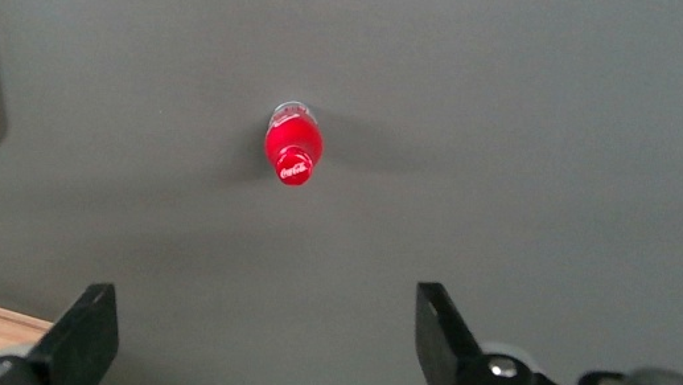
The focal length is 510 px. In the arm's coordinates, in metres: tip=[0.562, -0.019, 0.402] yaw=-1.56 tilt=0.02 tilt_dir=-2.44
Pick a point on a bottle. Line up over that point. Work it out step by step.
Bottle: at (293, 146)
Where the gripper would land: (278, 132)
Offset right in the image ≈ 0.013 m
Offset up in the image ≈ -0.006 m
Image right, in the arm's axes = (cos(yaw), sin(yaw)) = (cos(-1.56), sin(-1.56)) = (0.011, -1.000)
Image up, in the arm's axes = (-sin(yaw), cos(yaw)) = (1.000, 0.011)
Move = offset right * image right + offset up * image up = 0.013 * (0.011, -1.000) + (-0.006) * (1.000, 0.011) = (-0.006, -0.013) m
Goal = tip + move = (0.562, -0.019) + (-0.006, -0.013) = (0.556, -0.032) m
Distance to move = sqrt((-0.006)^2 + (-0.013)^2) = 0.014 m
Already lined up (within 0.02 m)? 0.014 < 0.02, so yes
